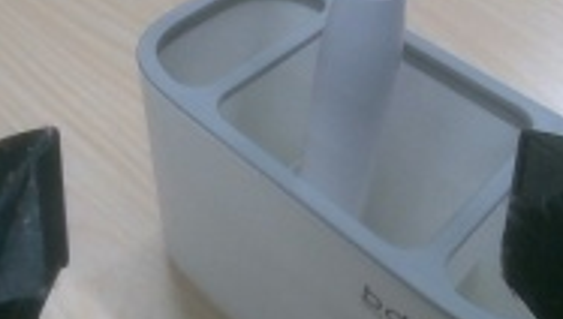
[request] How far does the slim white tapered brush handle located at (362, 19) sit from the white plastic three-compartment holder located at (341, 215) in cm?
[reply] 5.1 cm.
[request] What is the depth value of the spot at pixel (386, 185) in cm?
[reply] 25.6 cm.
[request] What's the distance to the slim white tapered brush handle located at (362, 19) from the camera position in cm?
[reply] 17.0 cm.
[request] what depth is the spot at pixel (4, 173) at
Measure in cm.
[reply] 7.9 cm.
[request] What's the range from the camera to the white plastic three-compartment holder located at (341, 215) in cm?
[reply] 16.8 cm.
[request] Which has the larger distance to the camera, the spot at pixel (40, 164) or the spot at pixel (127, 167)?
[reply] The spot at pixel (127, 167).
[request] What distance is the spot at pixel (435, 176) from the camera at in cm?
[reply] 23.8 cm.
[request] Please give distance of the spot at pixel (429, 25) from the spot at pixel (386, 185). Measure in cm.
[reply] 17.5 cm.
